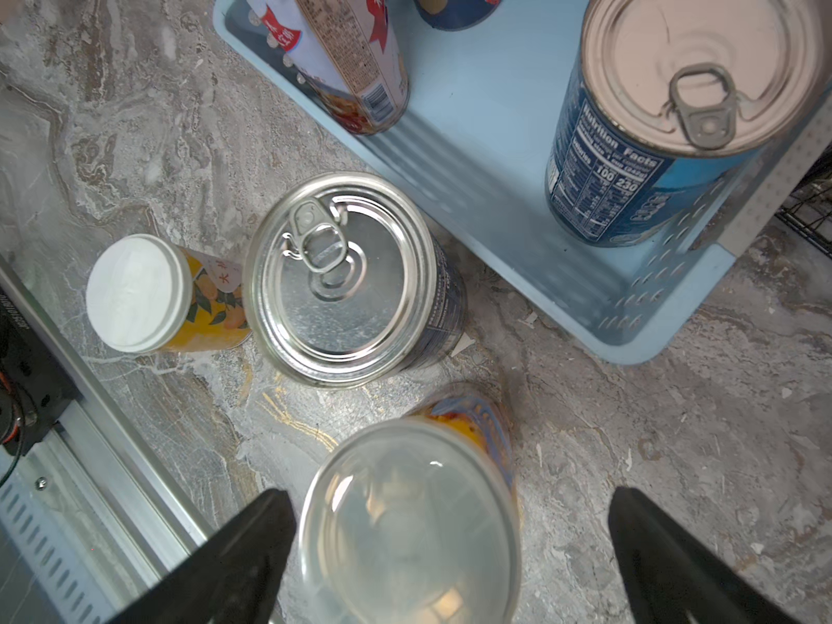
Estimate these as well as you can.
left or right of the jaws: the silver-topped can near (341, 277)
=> left
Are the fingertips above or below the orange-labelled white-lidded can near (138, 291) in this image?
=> below
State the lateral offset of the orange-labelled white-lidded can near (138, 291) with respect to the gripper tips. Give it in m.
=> 0.188 m to the left
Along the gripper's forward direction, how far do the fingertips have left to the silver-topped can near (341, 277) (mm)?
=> 76 mm
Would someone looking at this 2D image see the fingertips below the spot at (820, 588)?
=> no
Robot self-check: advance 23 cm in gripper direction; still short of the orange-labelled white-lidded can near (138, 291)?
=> no
